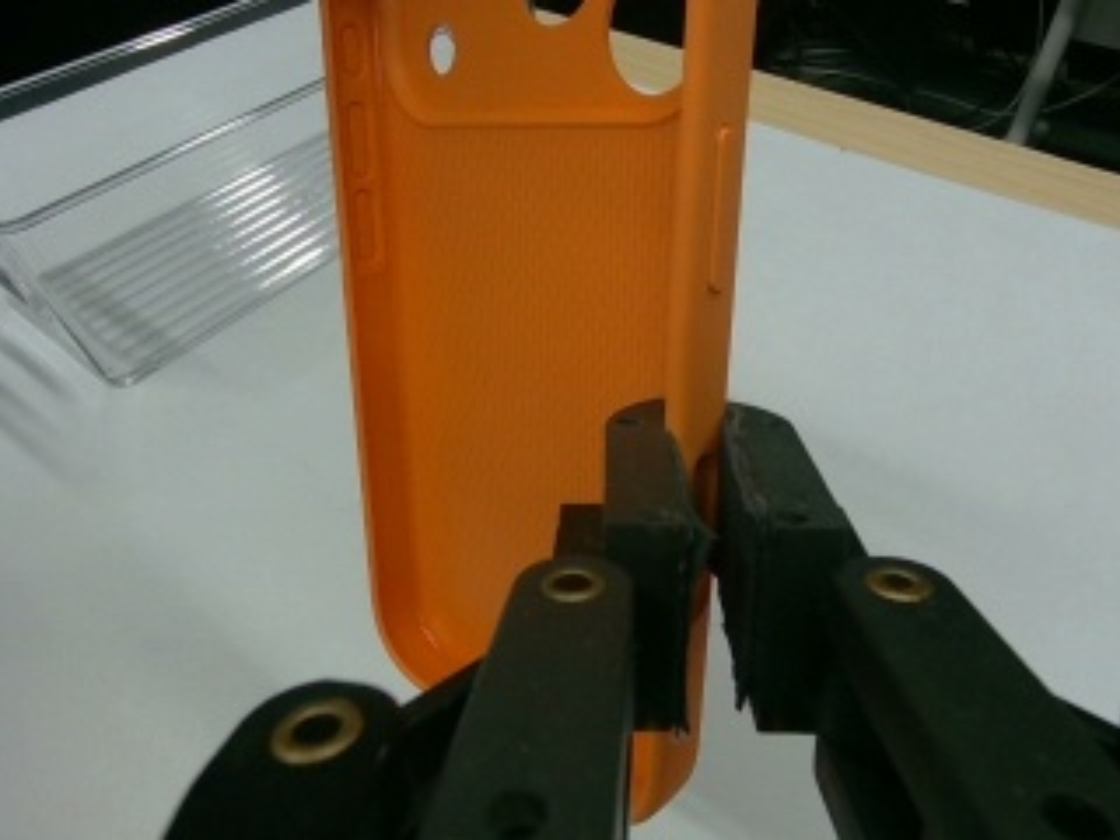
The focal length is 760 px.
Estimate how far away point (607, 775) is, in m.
0.049
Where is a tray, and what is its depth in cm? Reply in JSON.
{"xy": [120, 180], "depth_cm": 25.2}
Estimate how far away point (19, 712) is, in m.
0.206
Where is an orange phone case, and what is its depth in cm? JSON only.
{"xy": [540, 183], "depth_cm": 10.0}
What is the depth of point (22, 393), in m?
0.286
